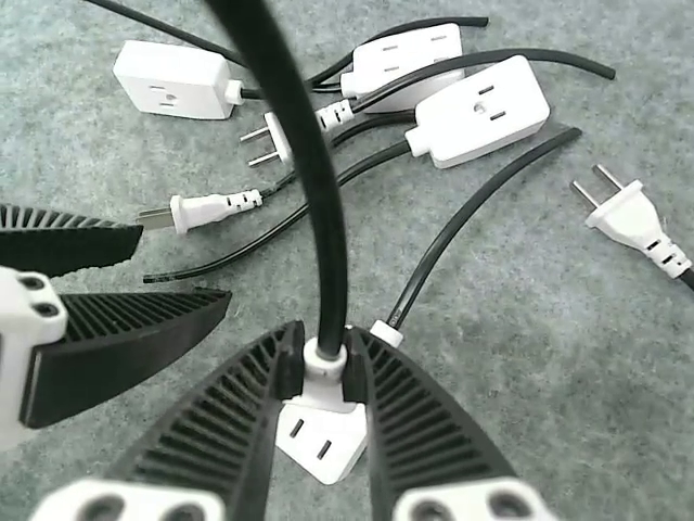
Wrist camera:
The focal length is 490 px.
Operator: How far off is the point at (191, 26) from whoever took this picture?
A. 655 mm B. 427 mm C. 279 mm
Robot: C
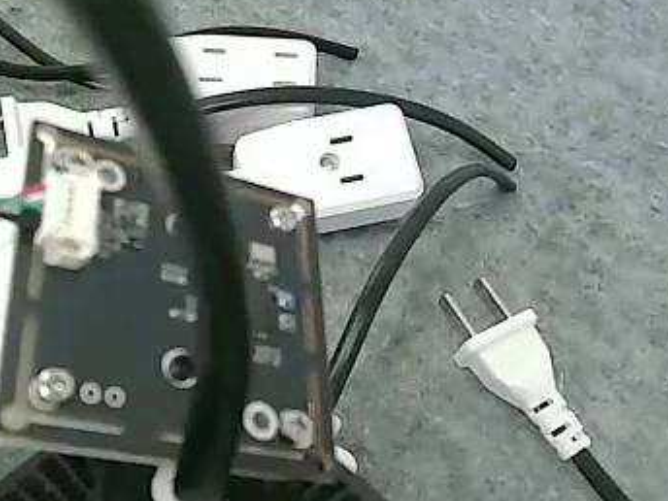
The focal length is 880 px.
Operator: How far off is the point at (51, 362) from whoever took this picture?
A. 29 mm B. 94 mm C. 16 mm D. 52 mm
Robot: B
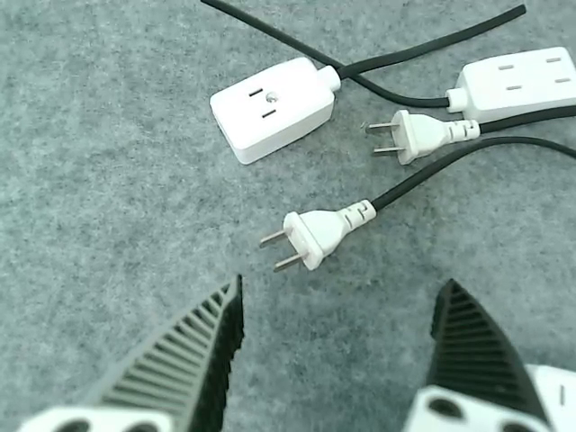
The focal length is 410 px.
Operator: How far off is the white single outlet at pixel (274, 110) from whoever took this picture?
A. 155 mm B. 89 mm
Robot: A
